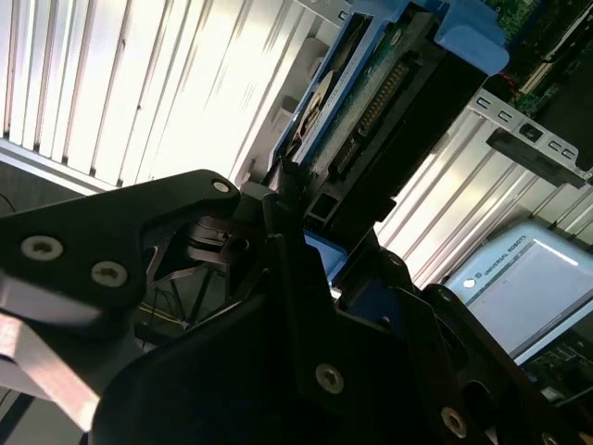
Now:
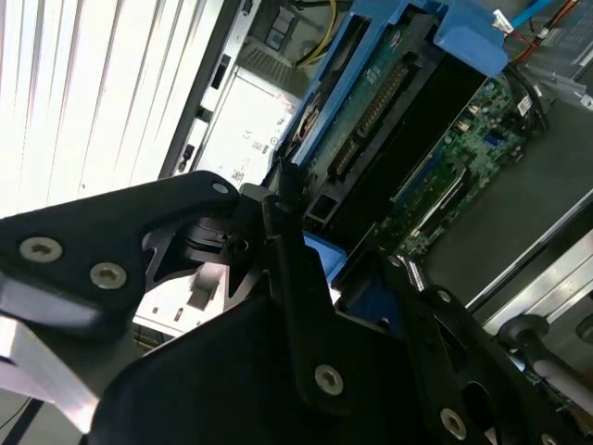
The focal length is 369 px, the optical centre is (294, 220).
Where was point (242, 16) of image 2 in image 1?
out of view
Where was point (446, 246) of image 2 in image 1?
[566, 101]
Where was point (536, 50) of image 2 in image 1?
out of view
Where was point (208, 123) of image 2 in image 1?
out of view
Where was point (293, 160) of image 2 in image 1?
moved
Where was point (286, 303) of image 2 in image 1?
on the gripper
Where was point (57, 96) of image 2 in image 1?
out of view
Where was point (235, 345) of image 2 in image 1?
on the gripper
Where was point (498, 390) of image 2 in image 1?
on the gripper
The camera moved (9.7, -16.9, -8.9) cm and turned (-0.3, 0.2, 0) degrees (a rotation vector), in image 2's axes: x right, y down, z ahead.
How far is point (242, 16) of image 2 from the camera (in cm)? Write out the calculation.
Match in image 1: out of view, so can't triangulate
Estimated depth ≈ 25.3 cm
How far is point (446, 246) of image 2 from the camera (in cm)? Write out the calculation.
Match in image 1: (566, 101)
Lens distortion: small
Without the rotation = (566, 101) rotated by (0.3, -0.2, 0) degrees = (564, 99)
Disparity in y = 99 - 246 = -147 px
Pixels from centre = 99 - 220 = -121 px
Depth = (focal length · move down - pixels from centre · move ahead) / disparity = (369 · (-16.9) - (-121) · (-8.9)) / (-147) = (-6236.1 - 1076.9) / (-147) = -7313 / (-147) = 49.7 cm
